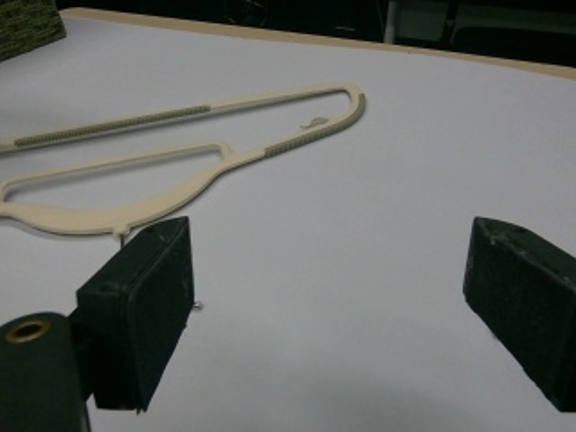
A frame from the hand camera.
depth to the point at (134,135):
314 mm
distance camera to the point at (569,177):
263 mm
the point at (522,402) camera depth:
154 mm
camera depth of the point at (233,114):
336 mm
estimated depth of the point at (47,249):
223 mm
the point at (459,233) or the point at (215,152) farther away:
the point at (215,152)
